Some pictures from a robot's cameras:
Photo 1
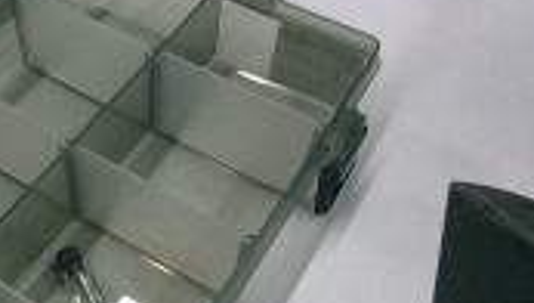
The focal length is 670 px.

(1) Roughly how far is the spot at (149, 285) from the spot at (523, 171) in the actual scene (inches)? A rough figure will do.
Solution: 6
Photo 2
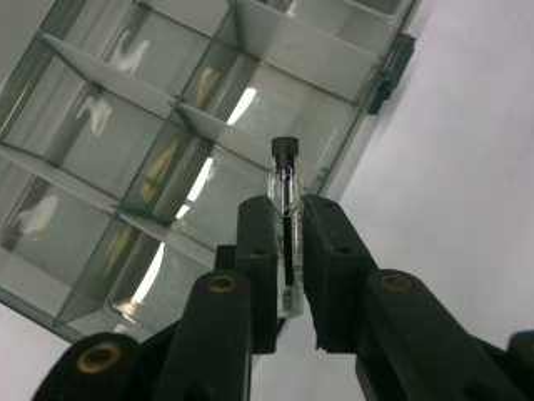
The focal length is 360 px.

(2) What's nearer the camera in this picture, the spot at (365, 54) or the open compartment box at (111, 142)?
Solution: spot at (365, 54)
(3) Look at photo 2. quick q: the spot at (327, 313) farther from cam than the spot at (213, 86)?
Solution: No
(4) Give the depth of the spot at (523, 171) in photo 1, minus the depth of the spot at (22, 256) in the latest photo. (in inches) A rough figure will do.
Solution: 4
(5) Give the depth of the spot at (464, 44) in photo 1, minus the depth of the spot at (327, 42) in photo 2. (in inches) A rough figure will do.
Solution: 7
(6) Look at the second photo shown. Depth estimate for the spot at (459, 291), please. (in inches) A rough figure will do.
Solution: 7
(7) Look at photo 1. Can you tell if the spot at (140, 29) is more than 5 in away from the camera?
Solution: Yes
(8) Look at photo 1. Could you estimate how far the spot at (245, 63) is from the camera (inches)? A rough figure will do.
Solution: 11
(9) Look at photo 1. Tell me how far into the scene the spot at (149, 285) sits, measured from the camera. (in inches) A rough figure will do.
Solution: 8
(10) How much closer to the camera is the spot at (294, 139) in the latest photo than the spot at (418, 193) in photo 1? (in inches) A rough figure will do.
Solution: 6
